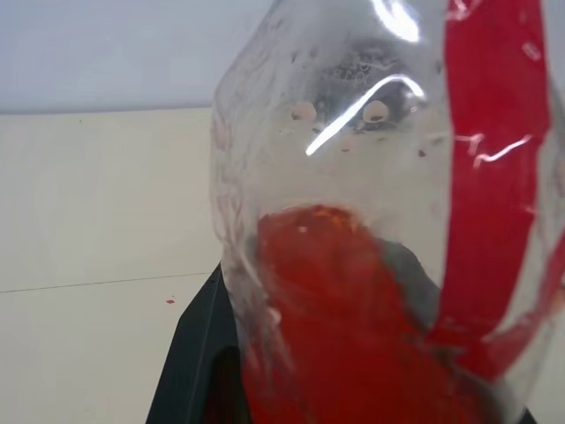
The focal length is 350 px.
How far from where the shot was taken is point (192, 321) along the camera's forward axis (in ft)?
0.24

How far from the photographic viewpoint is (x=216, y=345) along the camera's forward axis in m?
0.06

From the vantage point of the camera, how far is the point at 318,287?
7.5cm
